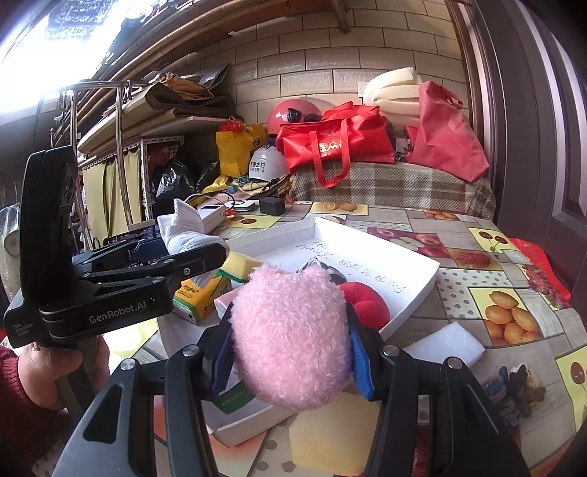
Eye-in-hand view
**Question:** Work out how far the surface at (x=299, y=136) is from the surface at (x=388, y=366). I need it in inches.
**Answer:** about 31.4 inches

**Question:** Checking: how far is the surface at (x=388, y=366) from my camera right now? I need it in inches.
**Answer:** about 2.7 inches

**Question:** How far is the surface at (x=110, y=296) from where the picture was taken? I need it in inches.
**Answer:** about 3.2 inches

**Question:** Please compare the surface at (x=435, y=137) and the surface at (x=299, y=136) and say which is nearer to the camera.
**Answer:** the surface at (x=435, y=137)

**Question:** The surface at (x=183, y=286) is how far from the camera? I need it in inches.
**Answer:** about 9.6 inches

**Question:** Compared with the surface at (x=192, y=313), is the surface at (x=466, y=223) farther from the camera?
**Answer:** yep

**Question:** Please give distance of the surface at (x=183, y=286) from the surface at (x=435, y=137). I need it in inches.
**Answer:** about 30.2 inches

**Question:** What distance separates the surface at (x=192, y=313) from the surface at (x=466, y=223)? I need it in inches.
**Answer:** about 24.3 inches

